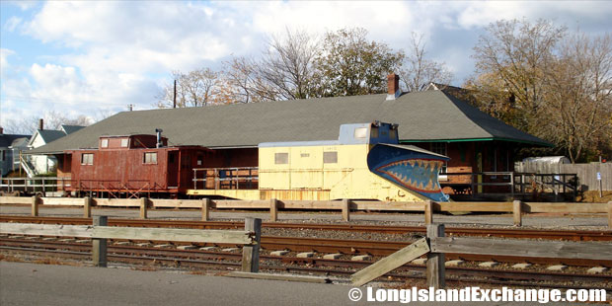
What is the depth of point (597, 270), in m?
10.305
